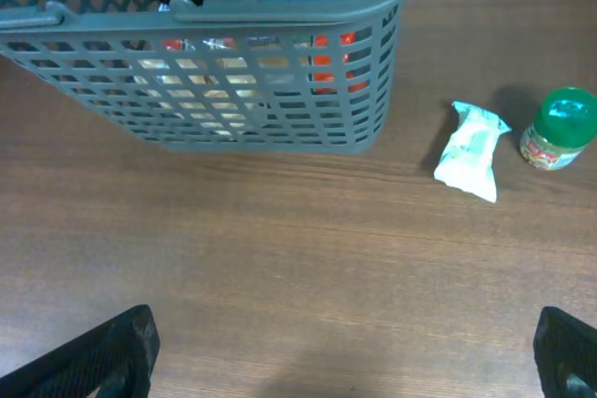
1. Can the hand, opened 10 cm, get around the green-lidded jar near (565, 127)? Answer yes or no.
Yes
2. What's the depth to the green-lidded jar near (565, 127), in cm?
40.5 cm
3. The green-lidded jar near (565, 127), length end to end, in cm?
9.9 cm
